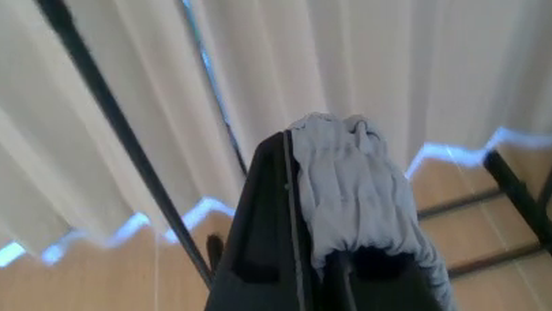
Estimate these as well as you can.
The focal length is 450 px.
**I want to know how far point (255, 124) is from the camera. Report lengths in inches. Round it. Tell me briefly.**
The camera sees point (255, 124) at a depth of 40 inches.

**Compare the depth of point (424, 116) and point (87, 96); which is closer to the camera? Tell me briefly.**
Comparing point (424, 116) and point (87, 96), the smaller distance from the camera belongs to point (87, 96).

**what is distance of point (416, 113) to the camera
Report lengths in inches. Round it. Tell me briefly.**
The z-distance from the camera to point (416, 113) is 42 inches.

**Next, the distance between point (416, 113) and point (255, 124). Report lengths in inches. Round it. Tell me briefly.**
Straight-line distance, point (416, 113) to point (255, 124): 15 inches.

